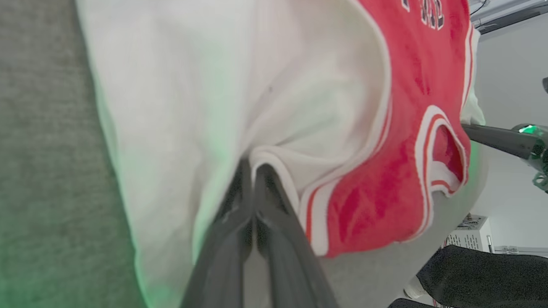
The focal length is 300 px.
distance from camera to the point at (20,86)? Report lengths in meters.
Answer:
0.052 m
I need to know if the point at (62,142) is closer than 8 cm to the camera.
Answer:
yes
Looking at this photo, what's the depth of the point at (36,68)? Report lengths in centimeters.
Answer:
5.5 cm
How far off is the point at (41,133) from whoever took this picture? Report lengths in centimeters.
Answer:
5.7 cm
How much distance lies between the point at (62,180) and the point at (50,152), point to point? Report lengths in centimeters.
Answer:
0.6 cm
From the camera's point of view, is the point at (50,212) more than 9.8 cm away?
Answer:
no
